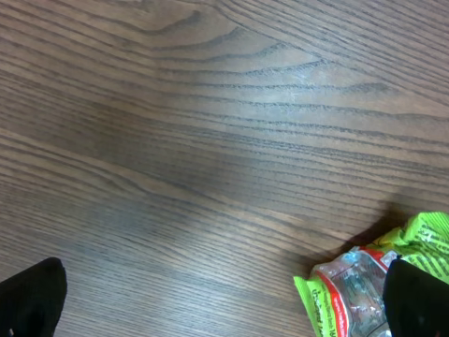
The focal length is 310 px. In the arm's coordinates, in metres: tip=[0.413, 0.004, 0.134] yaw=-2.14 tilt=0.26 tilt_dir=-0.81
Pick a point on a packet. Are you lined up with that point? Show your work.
Packet: pixel (437, 242)
Going straight down, the gripper lands at: (208, 175)
Offset right in the picture ~ 0.161 m
Offset up in the picture ~ -0.040 m
Picture right, in the arm's axes = (cos(yaw), sin(yaw)) = (cos(-2.14), sin(-2.14)) = (-0.539, -0.842)
Picture up, in the arm's axes = (-sin(yaw), cos(yaw)) = (0.842, -0.539)
Move = offset right * picture right + offset up * picture up = 0.161 * (-0.539, -0.842) + (-0.040) * (0.842, -0.539) = (-0.120, -0.114) m
Goal = tip + move = (0.413, 0.004) + (-0.120, -0.114) = (0.293, -0.110) m
Distance to move = sqrt((-0.120)**2 + (-0.114)**2) = 0.166 m
Lined up (within 0.02 m)? 0.166 >= 0.02, so no
